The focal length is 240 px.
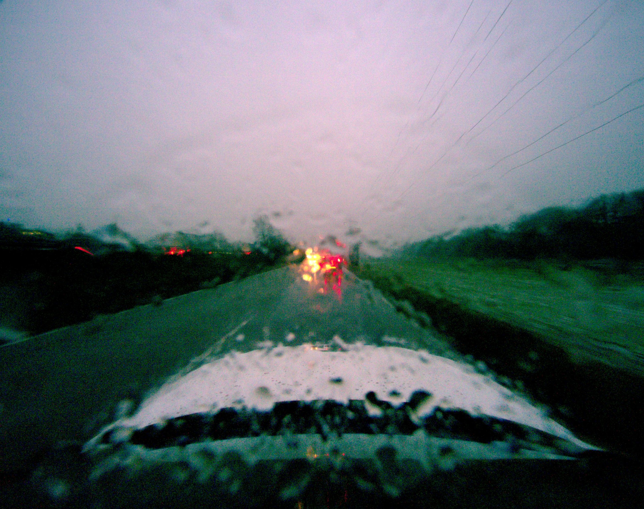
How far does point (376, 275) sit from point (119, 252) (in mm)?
22704

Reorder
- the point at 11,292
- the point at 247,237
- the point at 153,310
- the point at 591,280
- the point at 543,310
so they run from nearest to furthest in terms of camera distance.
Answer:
the point at 153,310, the point at 11,292, the point at 543,310, the point at 591,280, the point at 247,237

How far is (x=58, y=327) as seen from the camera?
5.43 m

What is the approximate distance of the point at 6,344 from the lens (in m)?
4.51

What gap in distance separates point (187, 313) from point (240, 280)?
30.2ft

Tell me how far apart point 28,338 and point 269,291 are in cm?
648

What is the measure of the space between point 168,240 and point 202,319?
1681 inches

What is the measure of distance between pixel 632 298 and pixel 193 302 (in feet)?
111

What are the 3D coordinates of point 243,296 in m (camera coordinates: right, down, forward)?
(-3.12, 1.62, 9.05)

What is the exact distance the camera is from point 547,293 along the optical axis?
25156mm

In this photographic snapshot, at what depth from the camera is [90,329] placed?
214 inches

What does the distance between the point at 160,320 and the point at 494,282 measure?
1606 inches

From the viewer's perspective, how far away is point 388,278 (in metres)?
13.6

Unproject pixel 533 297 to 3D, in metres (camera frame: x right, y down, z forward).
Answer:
(19.61, 4.20, 22.88)

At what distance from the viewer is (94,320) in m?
5.98

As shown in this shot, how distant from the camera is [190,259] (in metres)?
30.8

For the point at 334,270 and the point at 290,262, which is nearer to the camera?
the point at 334,270

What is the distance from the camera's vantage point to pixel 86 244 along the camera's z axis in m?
19.4

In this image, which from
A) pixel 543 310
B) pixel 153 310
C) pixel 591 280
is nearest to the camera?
pixel 153 310

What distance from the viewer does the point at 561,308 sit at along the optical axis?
18457 millimetres

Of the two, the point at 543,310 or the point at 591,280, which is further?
the point at 591,280

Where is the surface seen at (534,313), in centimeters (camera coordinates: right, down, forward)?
(1508, 430, 1751)

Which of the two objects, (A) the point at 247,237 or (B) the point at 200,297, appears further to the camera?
(A) the point at 247,237
